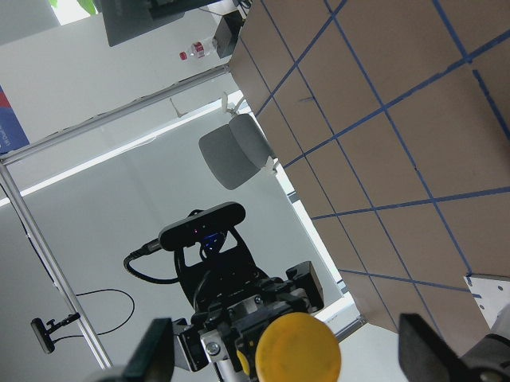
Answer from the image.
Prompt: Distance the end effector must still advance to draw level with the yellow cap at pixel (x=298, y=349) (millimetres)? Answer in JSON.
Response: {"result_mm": 11}

